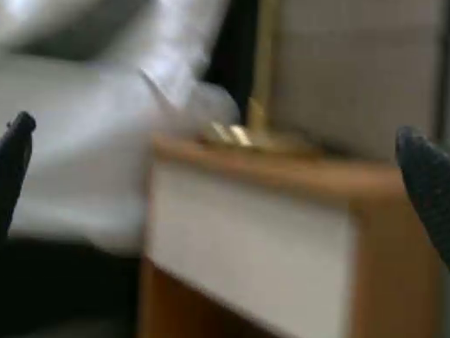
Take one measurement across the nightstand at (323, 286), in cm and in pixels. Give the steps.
Physical size ≈ 50.5 cm
Edge pixels: (142, 275), (437, 294)
Apparent size = √((437 - 142)² + (294 - 275)²) = 296 px
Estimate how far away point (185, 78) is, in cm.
82.7
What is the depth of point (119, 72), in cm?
77.5
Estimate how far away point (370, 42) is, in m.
0.785
